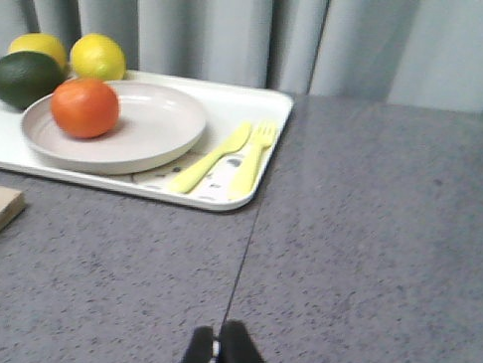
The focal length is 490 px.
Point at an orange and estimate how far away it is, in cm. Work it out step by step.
Location: (84, 104)
Edges: (51, 107), (118, 107)
Size in the image = 118 - 51 = 67 px
Actual size ~ 6.9 cm
Distance from the camera = focal length * actual size / size in the image = 490 * 6.9 / 67 = 50.5 cm
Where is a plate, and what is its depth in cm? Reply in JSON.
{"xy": [160, 124], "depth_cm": 58.0}
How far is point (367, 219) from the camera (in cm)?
44.8
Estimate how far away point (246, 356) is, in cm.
9.5
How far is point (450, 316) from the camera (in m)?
0.355
